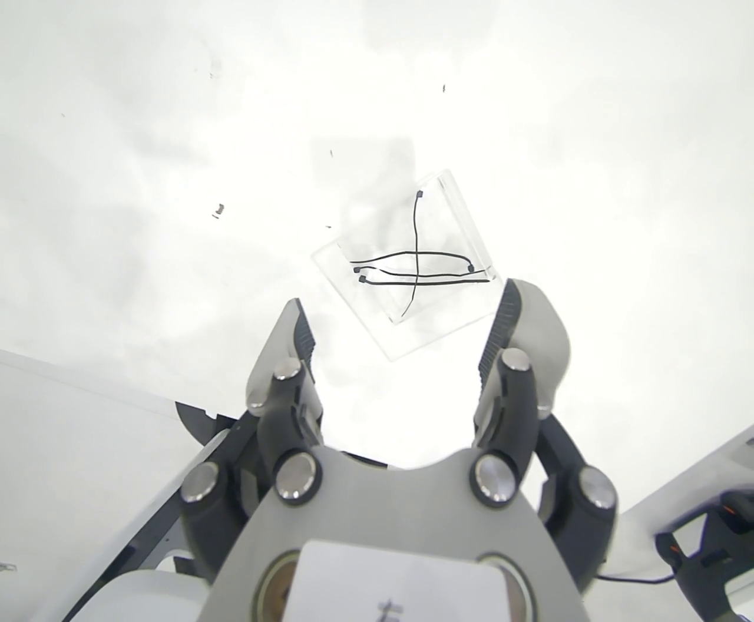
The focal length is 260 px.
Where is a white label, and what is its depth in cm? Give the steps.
Location: (339, 582)
Endpoints: (293, 581), (505, 581)
Size in pixels = 505 - 293 = 212 px
True size: about 3.5 cm
Distance from the camera = focal length * true size / size in pixels = 260 * 3.5 / 212 = 4.3 cm
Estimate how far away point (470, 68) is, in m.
0.148
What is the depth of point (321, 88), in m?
0.155
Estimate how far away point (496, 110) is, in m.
0.156
